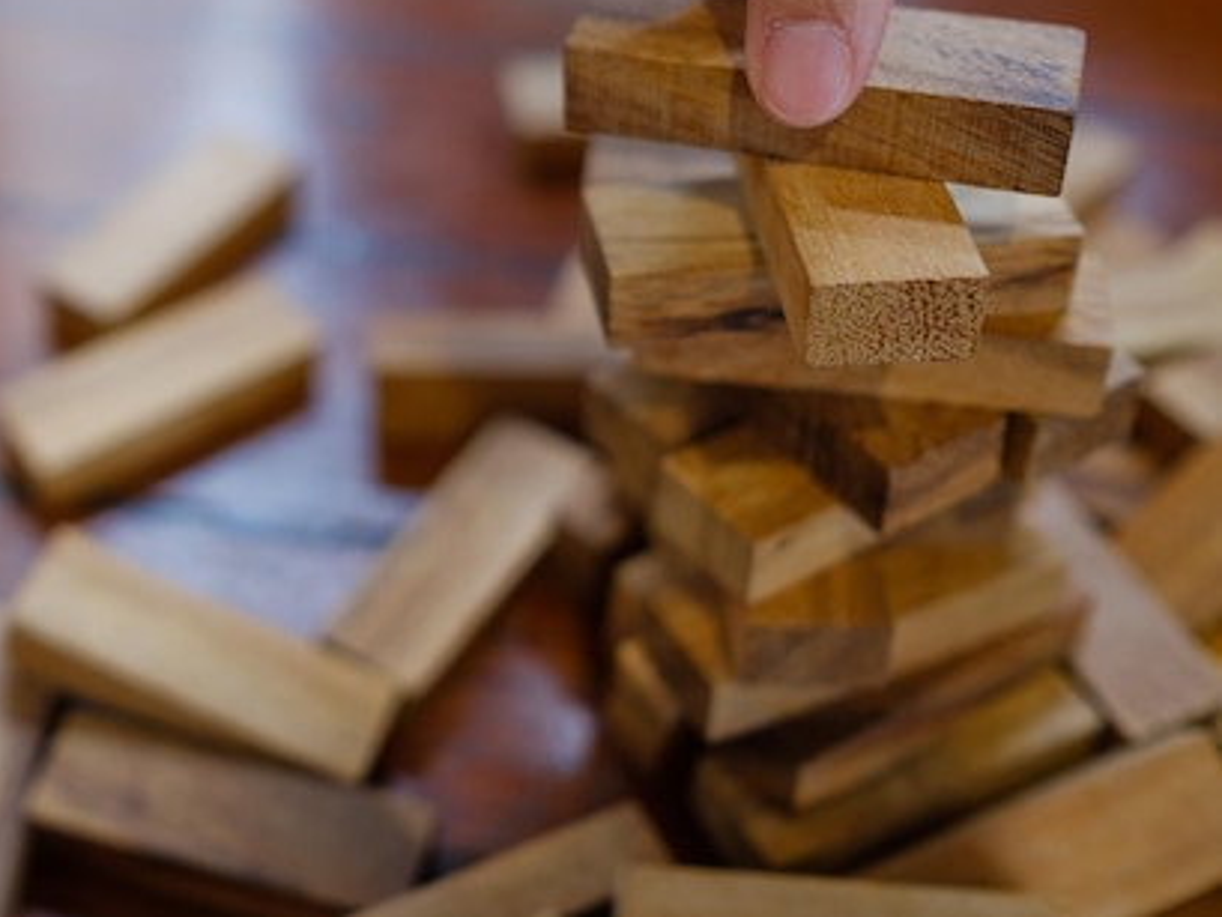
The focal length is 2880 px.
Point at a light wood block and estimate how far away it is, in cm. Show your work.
Location: (888, 123)
Edges: (566, 76), (1074, 112)
Size in the image = √((1074 - 566)² + (112 - 76)²) = 509 px
Actual size ≈ 6.0 cm
Distance from the camera = focal length × actual size / size in the image = 2880 × 6.0 / 509 = 33.9 cm
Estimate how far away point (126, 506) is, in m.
0.44
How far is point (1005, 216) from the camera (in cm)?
34.8
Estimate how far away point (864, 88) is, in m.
0.33
